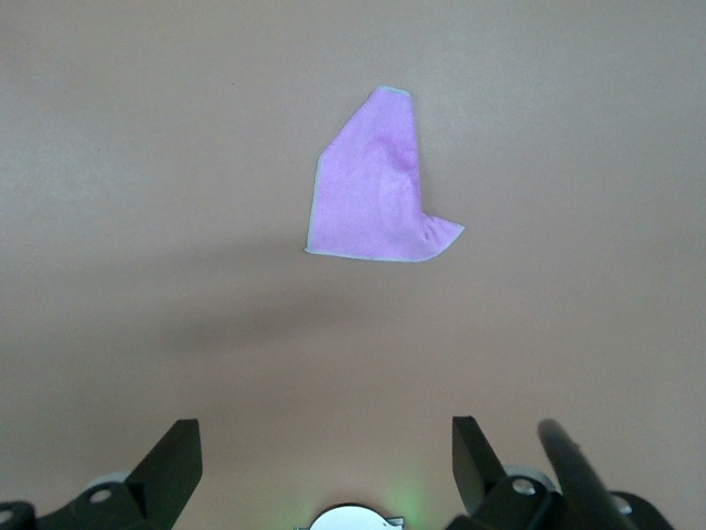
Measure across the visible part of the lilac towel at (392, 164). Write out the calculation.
Real size ≈ 23.2 cm
Opposite edges: (381, 260), (401, 91)
Size in pixels = sqrt((401 - 381)^2 + (260 - 91)^2) = 170 px
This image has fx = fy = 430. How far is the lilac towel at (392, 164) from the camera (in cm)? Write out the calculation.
Distance = focal length * real size / size in pixels = 430 * 23.2 / 170 = 58.7 cm
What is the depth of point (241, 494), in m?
0.708
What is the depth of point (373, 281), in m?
0.628
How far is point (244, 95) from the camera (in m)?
0.570
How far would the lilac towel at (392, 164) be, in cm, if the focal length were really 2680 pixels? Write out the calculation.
Distance = focal length * real size / size in pixels = 2680 * 23.2 / 170 = 365.7 cm
